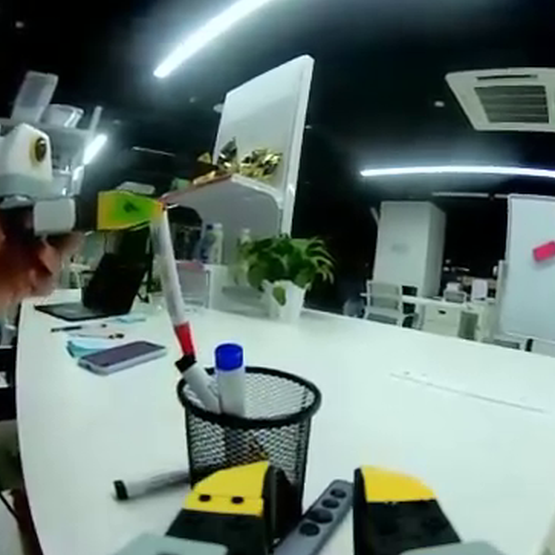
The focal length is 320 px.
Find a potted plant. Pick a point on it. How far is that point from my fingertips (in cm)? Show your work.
Where the fingertips would meet: at (345, 443), depth: about 12.8 cm
Potted plant: at (285, 265), depth: about 105.3 cm
Ahead = object depth - fingertip depth = 105.3 - 12.8 = 92.5 cm
Right of the fingertips: about -12.3 cm
Down from the fingertips: about -21.2 cm
Distance = sqrt(ahead^2 + right^2 + down^2) = sqrt(92.5^2 + (-12.3)^2 + (-21.2)^2) = 95.7 cm
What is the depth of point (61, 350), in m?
0.46
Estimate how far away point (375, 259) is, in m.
6.25
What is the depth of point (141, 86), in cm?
240.7
